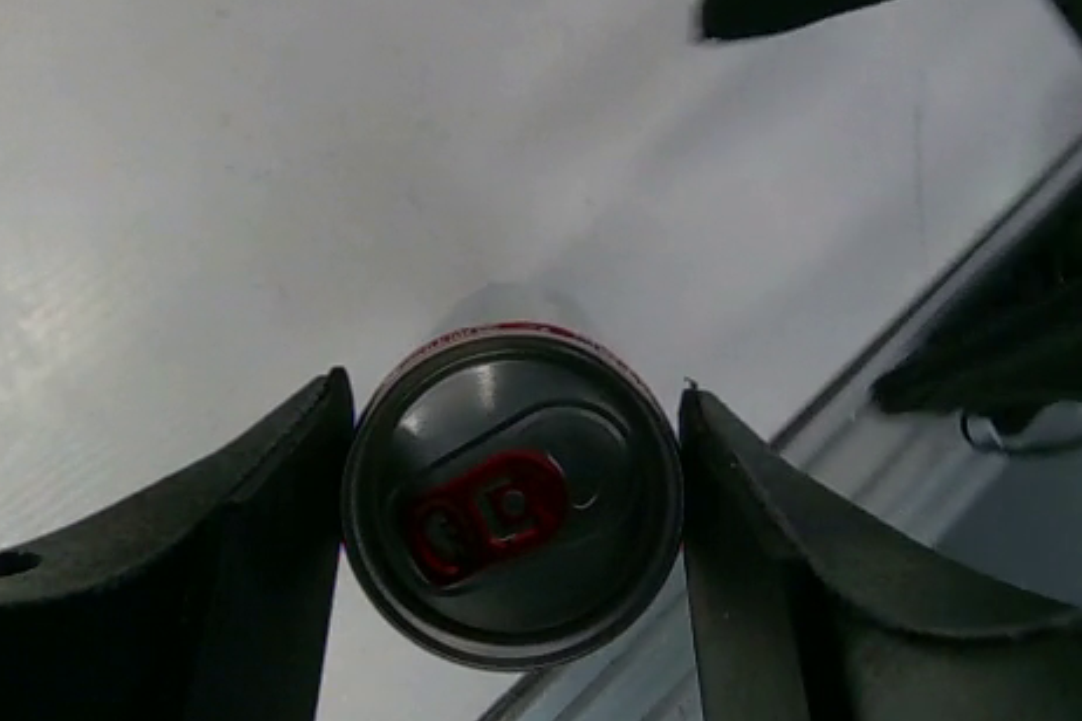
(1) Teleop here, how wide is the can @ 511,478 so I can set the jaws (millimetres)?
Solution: It's about 51 mm across.
